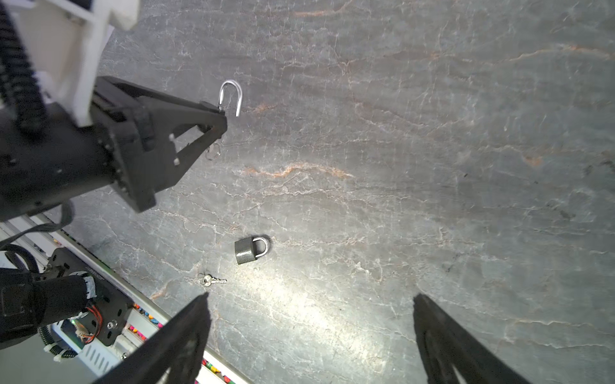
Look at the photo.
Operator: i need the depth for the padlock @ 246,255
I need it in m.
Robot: 0.312 metres
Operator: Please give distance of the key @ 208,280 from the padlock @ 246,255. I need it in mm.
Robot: 81 millimetres
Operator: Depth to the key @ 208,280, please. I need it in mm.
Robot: 332 millimetres
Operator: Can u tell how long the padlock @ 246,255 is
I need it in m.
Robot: 0.050 metres
